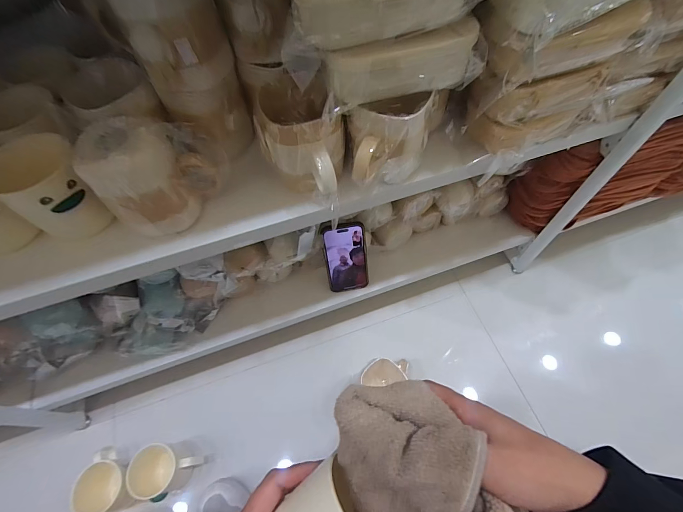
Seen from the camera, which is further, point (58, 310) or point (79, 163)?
point (58, 310)

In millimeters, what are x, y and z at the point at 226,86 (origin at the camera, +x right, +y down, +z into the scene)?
(-118, -175, 346)

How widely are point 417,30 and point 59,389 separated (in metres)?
0.764

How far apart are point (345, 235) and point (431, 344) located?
346mm

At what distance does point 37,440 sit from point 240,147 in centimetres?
73.7

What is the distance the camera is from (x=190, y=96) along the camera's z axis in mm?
329

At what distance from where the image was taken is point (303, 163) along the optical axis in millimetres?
334

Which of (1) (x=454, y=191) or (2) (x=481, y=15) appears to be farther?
(1) (x=454, y=191)

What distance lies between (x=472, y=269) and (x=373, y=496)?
0.636m

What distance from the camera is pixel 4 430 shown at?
25.05 inches

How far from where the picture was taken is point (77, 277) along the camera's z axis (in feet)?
1.163

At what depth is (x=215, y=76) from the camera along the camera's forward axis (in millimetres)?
330

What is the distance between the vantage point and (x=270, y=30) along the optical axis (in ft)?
1.035

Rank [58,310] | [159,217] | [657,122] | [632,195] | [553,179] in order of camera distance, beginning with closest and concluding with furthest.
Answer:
1. [159,217]
2. [657,122]
3. [58,310]
4. [553,179]
5. [632,195]

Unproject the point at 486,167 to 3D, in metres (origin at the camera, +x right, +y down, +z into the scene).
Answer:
(0.173, -0.105, 0.391)

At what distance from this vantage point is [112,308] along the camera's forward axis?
1.681 feet

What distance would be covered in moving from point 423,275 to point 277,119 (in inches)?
17.48

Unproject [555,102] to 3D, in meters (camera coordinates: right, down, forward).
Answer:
(0.223, -0.159, 0.342)

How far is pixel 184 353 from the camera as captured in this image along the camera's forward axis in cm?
60.9

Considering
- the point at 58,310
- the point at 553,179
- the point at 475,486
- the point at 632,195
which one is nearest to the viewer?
the point at 475,486

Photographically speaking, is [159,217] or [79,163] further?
[159,217]

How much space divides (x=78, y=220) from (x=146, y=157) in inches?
4.53

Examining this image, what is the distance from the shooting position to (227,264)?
1.738 ft
